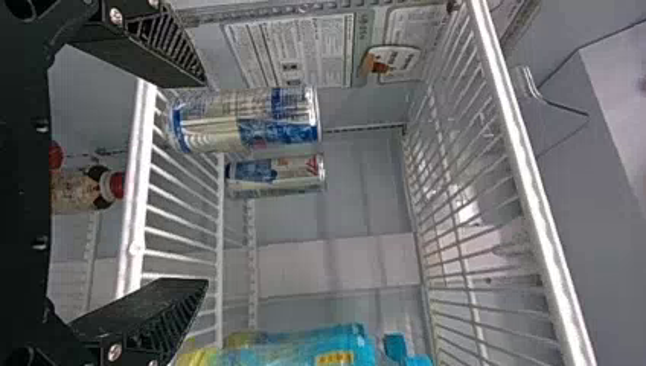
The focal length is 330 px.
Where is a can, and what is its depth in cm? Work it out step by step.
Location: (279, 177)
Edges: (227, 181), (323, 172)
Span in pixels = √((323 − 227)² + (181 − 172)²) = 96 px
Real span ≈ 12.3 cm
Depth = focal length × real span / span in pixels = 330 × 12.3 / 96 = 42.3 cm
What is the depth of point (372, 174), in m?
0.61
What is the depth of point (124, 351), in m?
0.11
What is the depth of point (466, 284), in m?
0.37
